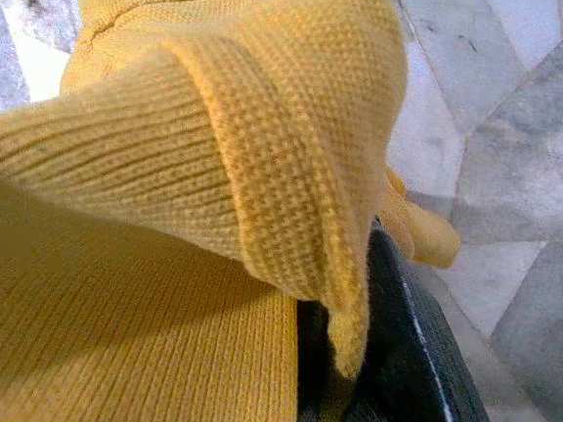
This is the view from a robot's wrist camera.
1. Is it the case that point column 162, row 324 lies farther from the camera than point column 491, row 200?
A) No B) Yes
A) No
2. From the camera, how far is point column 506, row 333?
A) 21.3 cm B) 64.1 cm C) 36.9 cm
B) 64.1 cm
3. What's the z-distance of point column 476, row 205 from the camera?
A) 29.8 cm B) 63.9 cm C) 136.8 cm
B) 63.9 cm
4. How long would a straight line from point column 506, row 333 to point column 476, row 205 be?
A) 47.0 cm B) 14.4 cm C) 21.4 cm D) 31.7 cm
C) 21.4 cm
